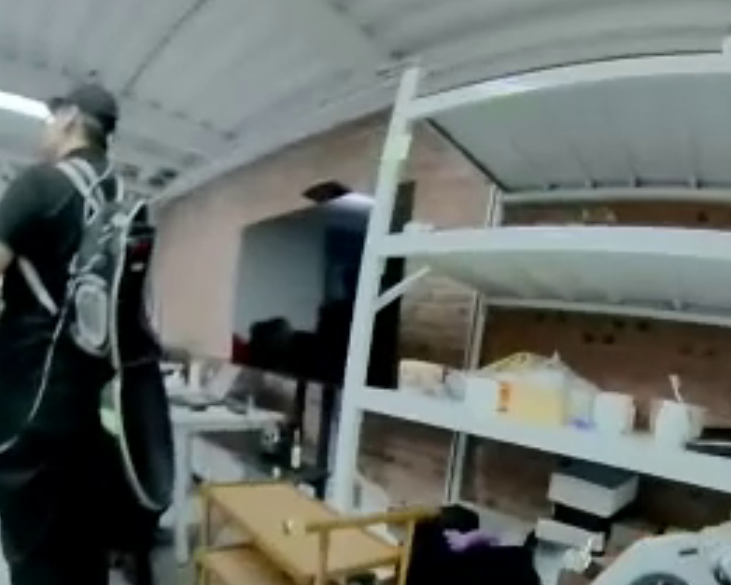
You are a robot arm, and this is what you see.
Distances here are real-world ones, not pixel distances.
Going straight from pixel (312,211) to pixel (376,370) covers 83.0 centimeters.
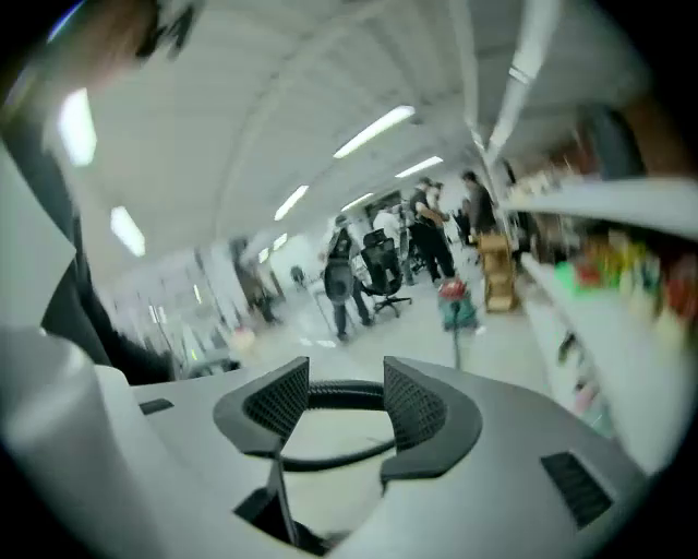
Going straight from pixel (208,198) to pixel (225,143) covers 127.4 centimeters.
